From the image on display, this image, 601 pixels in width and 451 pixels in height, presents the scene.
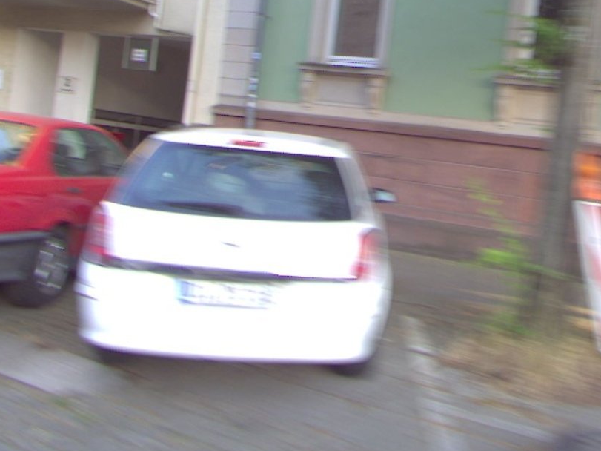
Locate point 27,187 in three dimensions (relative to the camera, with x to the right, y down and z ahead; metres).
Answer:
(-1.87, -0.28, 5.65)

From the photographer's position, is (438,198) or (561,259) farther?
(438,198)

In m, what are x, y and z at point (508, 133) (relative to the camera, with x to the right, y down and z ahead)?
(2.88, -1.21, 9.79)

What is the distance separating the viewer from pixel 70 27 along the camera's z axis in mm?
14752

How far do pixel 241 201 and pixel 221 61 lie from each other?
338 inches

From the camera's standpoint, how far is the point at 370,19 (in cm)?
1564

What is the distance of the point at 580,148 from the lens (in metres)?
5.06

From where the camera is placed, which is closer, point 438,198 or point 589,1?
point 589,1

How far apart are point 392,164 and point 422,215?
89cm

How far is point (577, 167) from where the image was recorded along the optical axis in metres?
4.98

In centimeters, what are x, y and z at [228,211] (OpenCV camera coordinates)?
(-35, -7, 395)

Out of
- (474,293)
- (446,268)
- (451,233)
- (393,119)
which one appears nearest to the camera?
(474,293)

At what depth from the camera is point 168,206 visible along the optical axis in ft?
13.2

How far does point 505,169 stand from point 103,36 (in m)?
8.54

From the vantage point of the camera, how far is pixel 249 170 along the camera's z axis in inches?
162

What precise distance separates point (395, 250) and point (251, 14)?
4.63 m

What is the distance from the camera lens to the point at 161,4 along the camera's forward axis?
13387 millimetres

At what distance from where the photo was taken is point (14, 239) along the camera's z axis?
217 inches

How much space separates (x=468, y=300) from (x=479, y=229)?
263 cm

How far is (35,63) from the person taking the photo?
16028 millimetres

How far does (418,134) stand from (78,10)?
758 cm

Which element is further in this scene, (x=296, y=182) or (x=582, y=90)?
(x=582, y=90)

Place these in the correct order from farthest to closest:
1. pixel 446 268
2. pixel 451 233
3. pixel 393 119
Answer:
pixel 393 119
pixel 451 233
pixel 446 268
